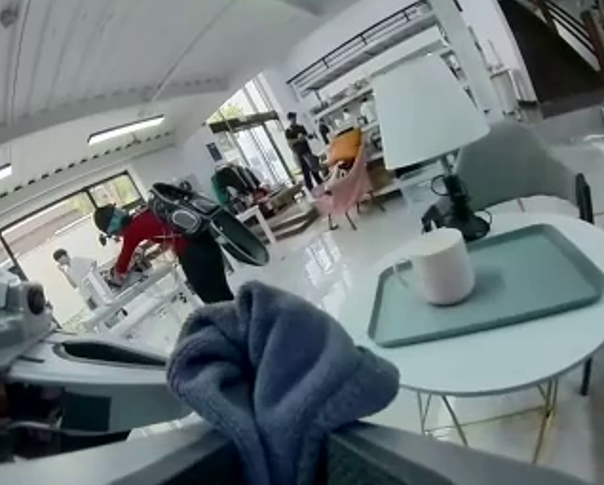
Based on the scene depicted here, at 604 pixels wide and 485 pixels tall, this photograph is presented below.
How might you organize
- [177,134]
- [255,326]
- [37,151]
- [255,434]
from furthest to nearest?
[177,134], [37,151], [255,326], [255,434]

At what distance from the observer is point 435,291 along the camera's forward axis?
1.325ft

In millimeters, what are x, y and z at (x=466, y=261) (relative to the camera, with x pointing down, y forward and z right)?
(23, 377, 231)

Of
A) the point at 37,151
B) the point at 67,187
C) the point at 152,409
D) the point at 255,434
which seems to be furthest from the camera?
the point at 67,187

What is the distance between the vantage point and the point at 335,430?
0.268 feet

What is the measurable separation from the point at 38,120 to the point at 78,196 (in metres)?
1.865

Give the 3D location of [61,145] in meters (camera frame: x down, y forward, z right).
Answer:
(-1.398, 3.060, -3.182)

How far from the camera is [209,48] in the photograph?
3.172 meters

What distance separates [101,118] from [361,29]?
3.838 m

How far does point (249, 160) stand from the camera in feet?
15.877

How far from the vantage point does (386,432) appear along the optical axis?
0.251ft

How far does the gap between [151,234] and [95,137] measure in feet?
8.142

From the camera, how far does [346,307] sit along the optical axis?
54.1 centimetres

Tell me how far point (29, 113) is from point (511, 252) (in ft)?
12.843

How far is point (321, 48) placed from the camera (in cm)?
409.2

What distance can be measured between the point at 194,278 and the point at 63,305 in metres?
3.501

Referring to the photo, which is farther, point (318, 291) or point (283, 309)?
point (318, 291)

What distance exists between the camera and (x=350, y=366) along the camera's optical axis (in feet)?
0.307

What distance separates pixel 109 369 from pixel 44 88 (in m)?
3.464

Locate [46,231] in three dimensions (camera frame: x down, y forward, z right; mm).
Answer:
(-272, 3435, -3871)

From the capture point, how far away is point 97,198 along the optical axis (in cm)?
411.6

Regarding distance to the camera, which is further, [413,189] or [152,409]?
[413,189]

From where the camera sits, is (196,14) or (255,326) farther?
(196,14)
